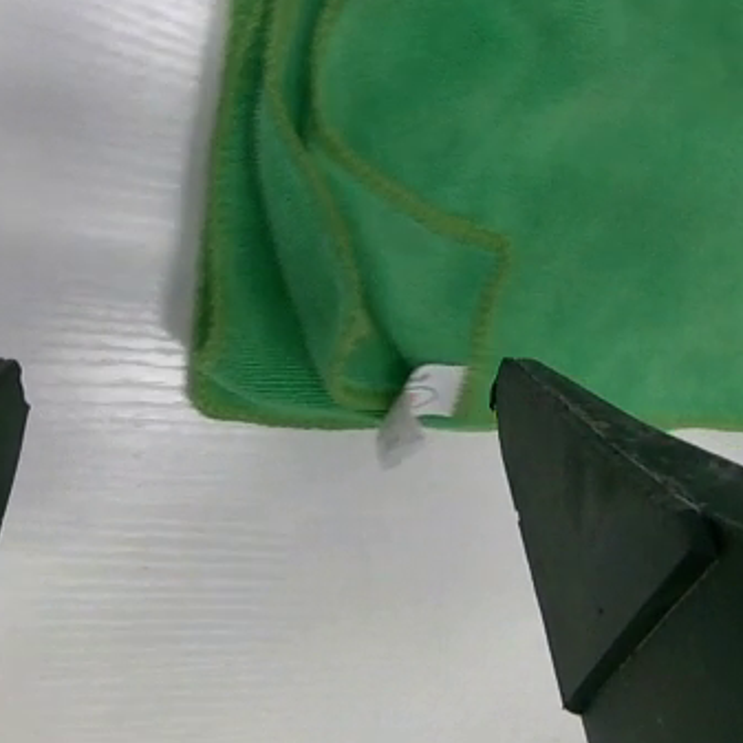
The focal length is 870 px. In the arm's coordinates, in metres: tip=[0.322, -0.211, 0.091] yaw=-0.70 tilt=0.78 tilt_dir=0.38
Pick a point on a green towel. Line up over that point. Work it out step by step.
Green towel: at (574, 137)
Going straight down, the gripper lands at: (140, 284)
Error right in the picture ≈ 0.122 m
Error up in the picture ≈ 0.034 m
Picture right, in the arm's axes = (cos(yaw), sin(yaw)) = (cos(-0.70), sin(-0.70)) = (0.765, -0.644)
Picture up, in the arm's axes = (-sin(yaw), cos(yaw)) = (0.644, 0.765)
Move = error right × picture right + error up × picture up = 0.122 × (0.765, -0.644) + 0.034 × (0.644, 0.765) = (0.115, -0.053) m
Goal = tip + move = (0.322, -0.211) + (0.115, -0.053) = (0.437, -0.264) m
Length of the move = √(0.115² + (-0.053)²) = 0.127 m
Already lined up (within 0.02 m)? 0.127 ≥ 0.02, so no
